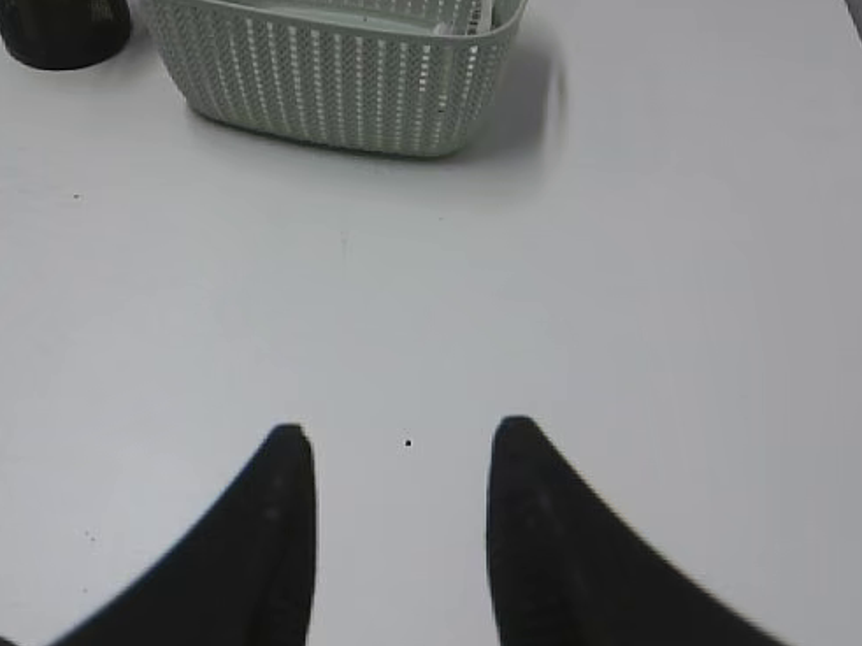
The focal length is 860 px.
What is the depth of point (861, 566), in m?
0.345
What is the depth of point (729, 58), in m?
0.542
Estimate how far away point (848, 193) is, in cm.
47.3
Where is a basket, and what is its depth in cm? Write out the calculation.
Location: (341, 37)
Edges: (155, 41), (513, 41)
Size in pixels = 513 - 155 = 358 px
True size ≈ 18.2 cm
Depth = focal length × true size / size in pixels = 860 × 18.2 / 358 = 43.7 cm
